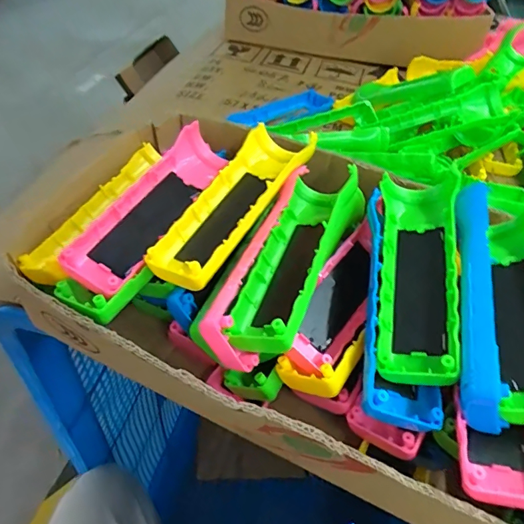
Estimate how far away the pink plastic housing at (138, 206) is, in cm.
30.0
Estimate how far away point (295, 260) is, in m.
0.267
